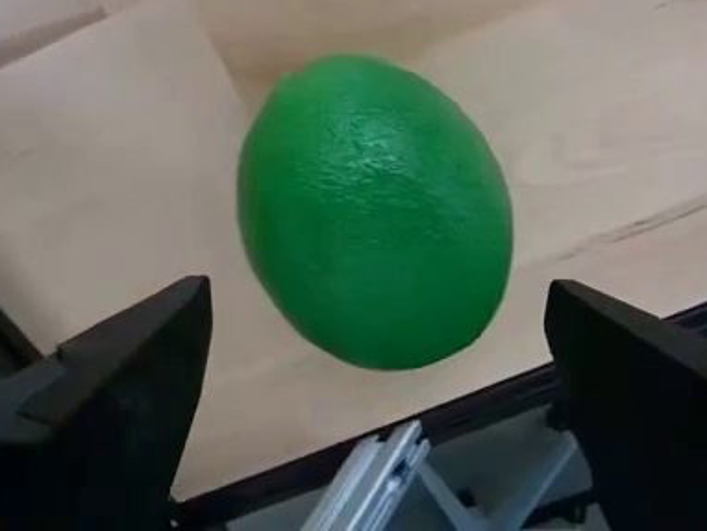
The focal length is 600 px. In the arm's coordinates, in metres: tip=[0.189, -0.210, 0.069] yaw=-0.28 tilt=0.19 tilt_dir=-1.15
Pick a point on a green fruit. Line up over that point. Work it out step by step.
Green fruit: at (374, 209)
Where the gripper would land: (370, 240)
Offset right in the picture ≈ 0.002 m
Offset up in the picture ≈ 0.006 m
Picture right, in the arm's axes = (cos(yaw), sin(yaw)) = (cos(-0.28), sin(-0.28)) = (0.961, -0.276)
Picture up, in the arm's axes = (-sin(yaw), cos(yaw)) = (0.276, 0.961)
Move = offset right * picture right + offset up * picture up = 0.002 * (0.961, -0.276) + 0.006 * (0.276, 0.961) = (0.004, 0.005) m
New position = tip + move = (0.189, -0.210) + (0.004, 0.005) = (0.193, -0.205) m
Distance to move = sqrt(0.004^2 + 0.005^2) = 0.006 m
Lined up before the move (within 0.02 m)? 0.006 < 0.02, so yes
